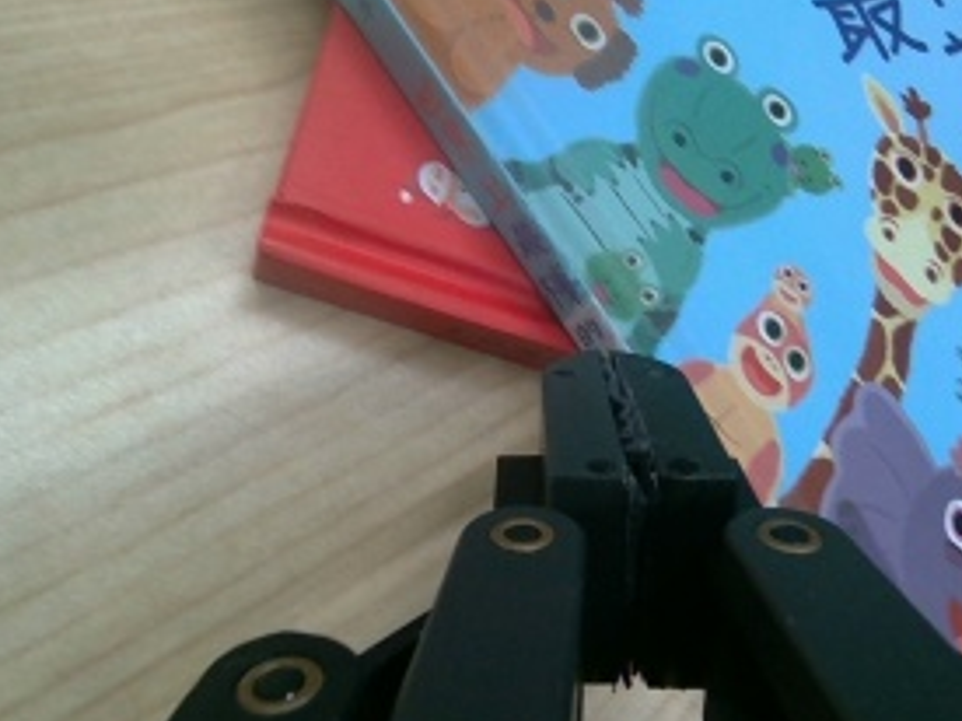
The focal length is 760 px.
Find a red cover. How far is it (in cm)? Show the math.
Position in the image: (379, 239)
Endpoints: (294, 289), (455, 178)
Apparent size = √((455 − 294)² + (289 − 178)²) = 196 px
Physical size ≈ 3.0 cm
Depth = focal length × physical size ÷ apparent size = 760 × 3.0 ÷ 196 = 11.6 cm
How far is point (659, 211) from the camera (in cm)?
12.2
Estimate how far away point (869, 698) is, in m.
0.05
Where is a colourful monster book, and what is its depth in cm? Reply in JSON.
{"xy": [893, 201], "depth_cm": 16.1}
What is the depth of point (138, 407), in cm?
10.0
